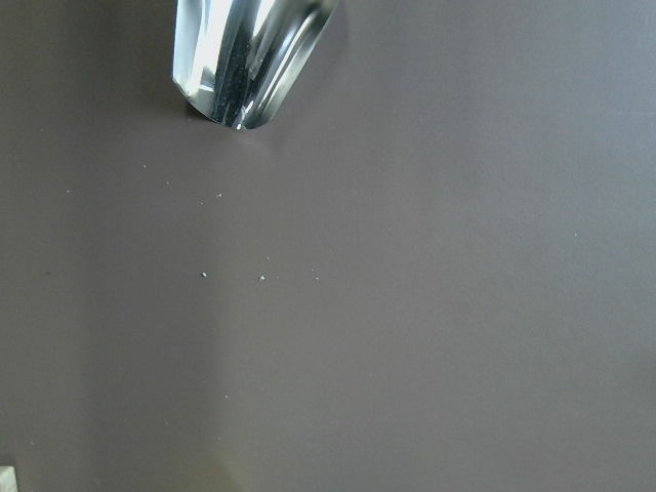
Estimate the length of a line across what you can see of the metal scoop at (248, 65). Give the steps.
Actual span ≈ 8.2 cm
Endpoints: (172, 65), (304, 65)
Span in the image = 304 - 172 = 132 px
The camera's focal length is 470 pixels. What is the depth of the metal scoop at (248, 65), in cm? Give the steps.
Distance from the camera = focal length × actual span / span in the image = 470 × 8.2 / 132 = 29.2 cm
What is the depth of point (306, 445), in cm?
33.9
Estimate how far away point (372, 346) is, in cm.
33.6
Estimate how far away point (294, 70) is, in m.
0.296
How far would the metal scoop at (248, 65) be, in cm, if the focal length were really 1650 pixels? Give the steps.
Distance from the camera = focal length × actual span / span in the image = 1650 × 8.2 / 132 = 102.5 cm
